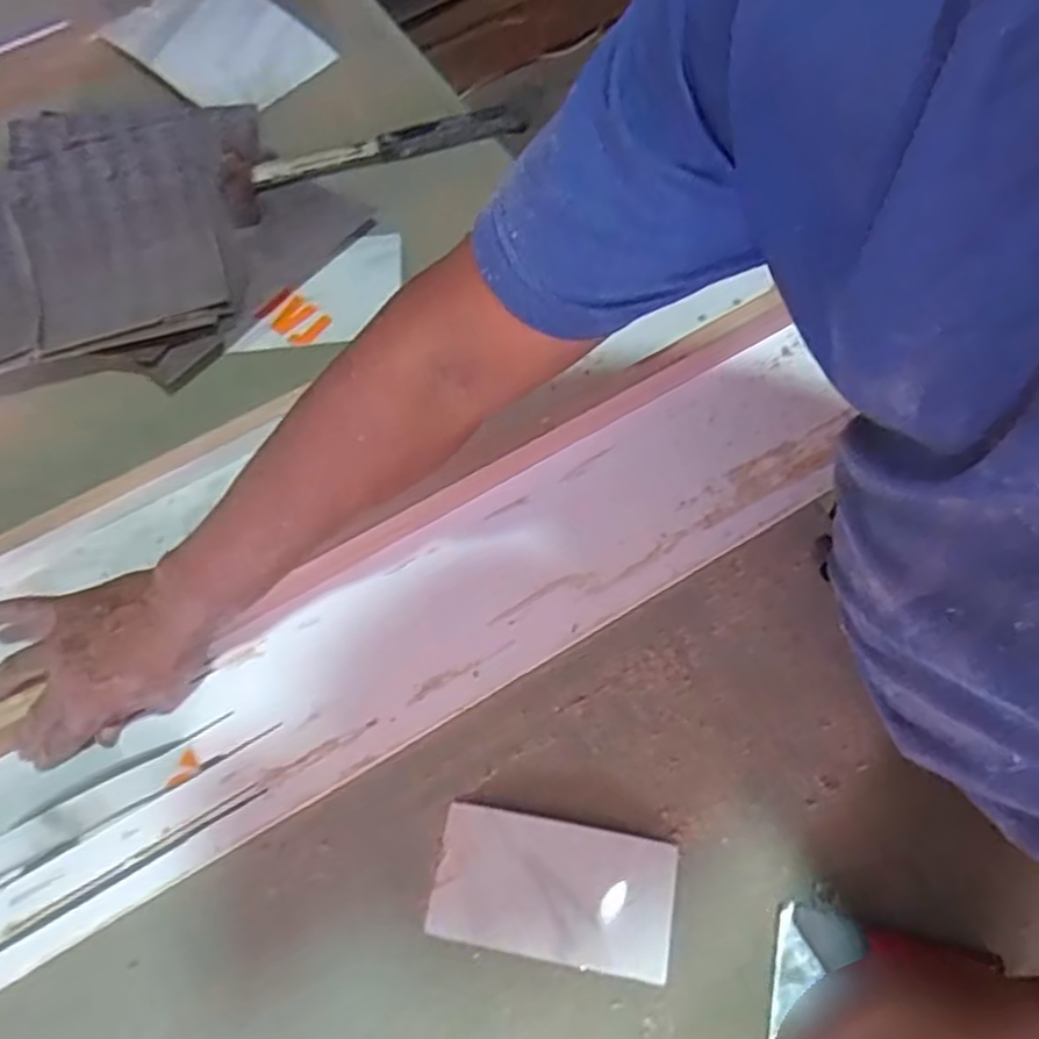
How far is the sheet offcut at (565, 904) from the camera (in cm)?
50.0
